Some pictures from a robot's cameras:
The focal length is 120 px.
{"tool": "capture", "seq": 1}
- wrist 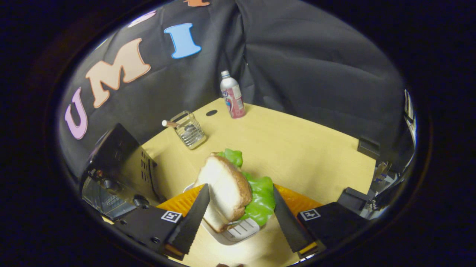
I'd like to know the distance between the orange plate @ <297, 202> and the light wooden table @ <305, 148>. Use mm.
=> ~208 mm
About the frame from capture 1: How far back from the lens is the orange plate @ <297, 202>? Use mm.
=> Roughly 88 mm from the viewpoint.
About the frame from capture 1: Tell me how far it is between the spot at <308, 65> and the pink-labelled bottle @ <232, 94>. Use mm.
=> Roughly 493 mm.
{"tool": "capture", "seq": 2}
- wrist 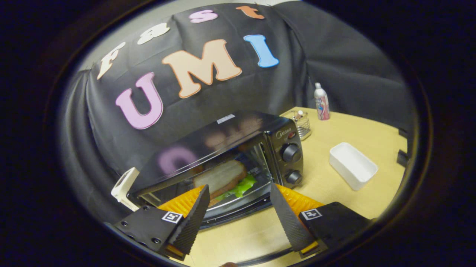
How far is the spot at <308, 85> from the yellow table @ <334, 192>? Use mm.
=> Just about 940 mm.
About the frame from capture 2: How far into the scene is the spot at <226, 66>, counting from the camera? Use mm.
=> About 540 mm from the camera.
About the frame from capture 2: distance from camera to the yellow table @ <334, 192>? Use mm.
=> 186 mm from the camera.
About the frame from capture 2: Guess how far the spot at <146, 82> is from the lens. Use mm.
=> It's roughly 418 mm from the lens.
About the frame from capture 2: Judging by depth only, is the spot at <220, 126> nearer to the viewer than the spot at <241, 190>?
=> nope
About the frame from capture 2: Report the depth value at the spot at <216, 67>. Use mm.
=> 525 mm, roughly.
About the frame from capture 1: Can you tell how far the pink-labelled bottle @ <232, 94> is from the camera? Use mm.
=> That's 389 mm.
